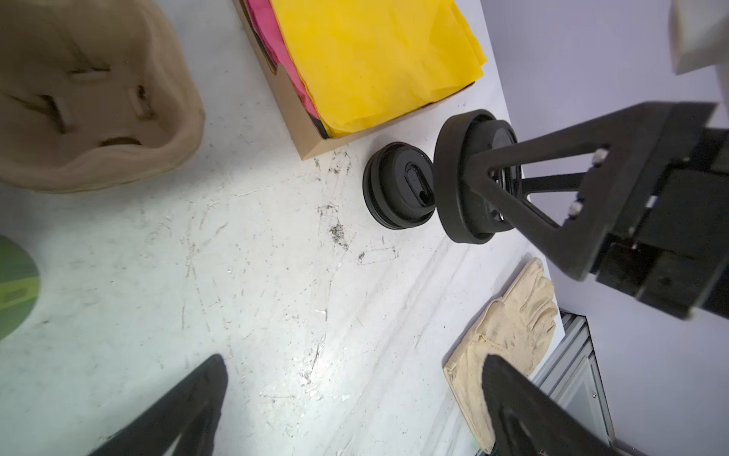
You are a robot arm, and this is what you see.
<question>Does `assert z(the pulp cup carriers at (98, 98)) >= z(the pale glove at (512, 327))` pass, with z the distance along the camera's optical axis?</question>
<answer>no</answer>
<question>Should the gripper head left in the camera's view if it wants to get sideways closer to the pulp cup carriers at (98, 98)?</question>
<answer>yes</answer>
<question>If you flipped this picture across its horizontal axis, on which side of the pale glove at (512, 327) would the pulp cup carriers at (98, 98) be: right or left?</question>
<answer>left</answer>
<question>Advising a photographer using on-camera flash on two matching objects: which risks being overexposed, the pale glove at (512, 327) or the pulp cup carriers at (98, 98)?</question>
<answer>the pulp cup carriers</answer>
